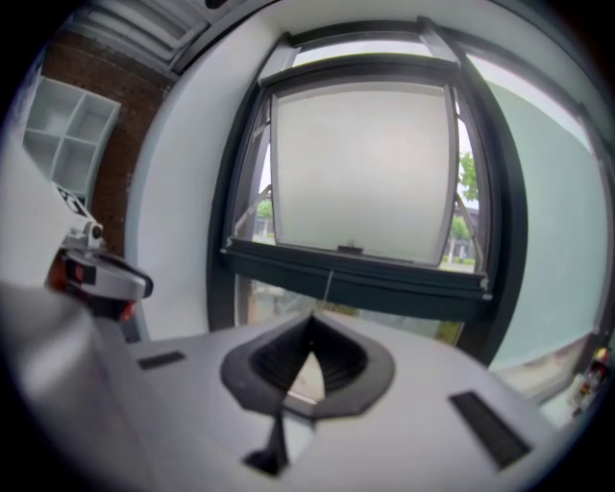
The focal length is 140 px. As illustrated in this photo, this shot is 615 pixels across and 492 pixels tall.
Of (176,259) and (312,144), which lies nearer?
(176,259)

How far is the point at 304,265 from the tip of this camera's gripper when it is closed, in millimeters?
278

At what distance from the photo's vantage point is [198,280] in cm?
46.4

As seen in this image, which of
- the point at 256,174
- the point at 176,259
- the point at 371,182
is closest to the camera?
the point at 176,259

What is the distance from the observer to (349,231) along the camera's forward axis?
64.5 centimetres

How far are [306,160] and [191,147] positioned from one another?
46.7 cm

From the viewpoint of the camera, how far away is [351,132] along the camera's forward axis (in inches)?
19.88

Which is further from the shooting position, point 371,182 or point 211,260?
point 371,182

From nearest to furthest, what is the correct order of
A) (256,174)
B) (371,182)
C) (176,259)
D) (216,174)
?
(176,259) < (216,174) < (371,182) < (256,174)

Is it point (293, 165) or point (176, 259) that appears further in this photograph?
point (293, 165)

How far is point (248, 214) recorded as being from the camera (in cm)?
58.8

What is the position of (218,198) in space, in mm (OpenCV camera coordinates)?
(-342, -166, 476)

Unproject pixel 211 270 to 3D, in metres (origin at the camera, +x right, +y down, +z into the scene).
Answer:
(-0.372, 0.105, 0.482)

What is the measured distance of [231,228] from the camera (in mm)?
496

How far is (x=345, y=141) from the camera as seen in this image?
52.8cm

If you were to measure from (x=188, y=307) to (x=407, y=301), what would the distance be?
71.2 centimetres

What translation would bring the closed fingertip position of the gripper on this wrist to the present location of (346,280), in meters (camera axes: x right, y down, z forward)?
(0.096, 0.038, 0.235)

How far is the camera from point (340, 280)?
350 millimetres

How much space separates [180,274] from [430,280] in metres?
0.738

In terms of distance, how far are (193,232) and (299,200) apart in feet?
1.570

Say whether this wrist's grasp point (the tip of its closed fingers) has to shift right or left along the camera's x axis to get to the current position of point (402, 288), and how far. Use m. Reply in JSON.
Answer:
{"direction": "right", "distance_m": 0.223}

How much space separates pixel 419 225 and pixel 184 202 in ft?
2.905

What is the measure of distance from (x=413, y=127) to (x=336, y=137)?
1.058 ft

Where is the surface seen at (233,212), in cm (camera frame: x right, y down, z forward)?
(-28.5, -11.1, 49.3)

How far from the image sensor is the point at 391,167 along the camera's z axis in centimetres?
49.8

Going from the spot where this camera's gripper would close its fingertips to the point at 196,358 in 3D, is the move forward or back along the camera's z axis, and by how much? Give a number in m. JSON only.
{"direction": "back", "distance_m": 0.068}

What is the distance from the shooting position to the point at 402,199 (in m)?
0.521
